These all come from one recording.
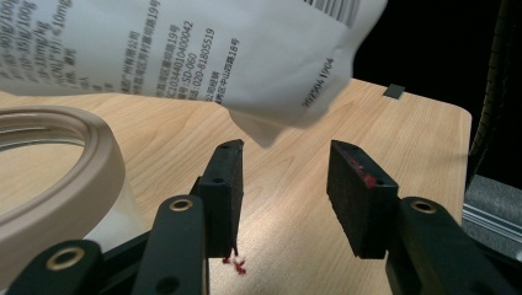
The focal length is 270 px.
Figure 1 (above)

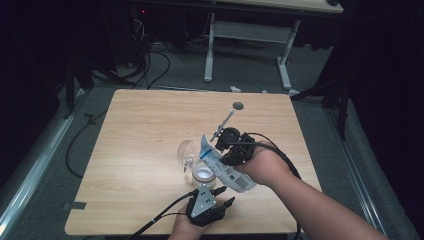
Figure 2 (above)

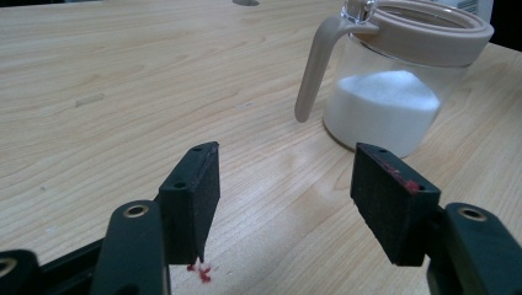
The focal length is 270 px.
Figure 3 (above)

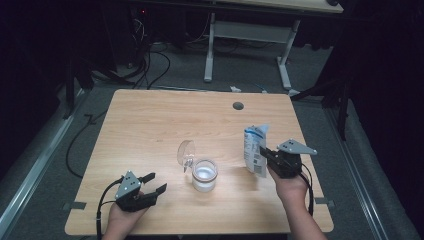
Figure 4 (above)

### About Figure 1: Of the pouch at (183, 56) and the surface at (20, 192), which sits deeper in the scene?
The surface at (20, 192).

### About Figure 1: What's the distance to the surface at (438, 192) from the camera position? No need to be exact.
8in.

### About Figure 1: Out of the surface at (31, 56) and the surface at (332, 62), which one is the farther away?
The surface at (332, 62).

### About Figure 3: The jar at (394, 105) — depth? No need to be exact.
7in.

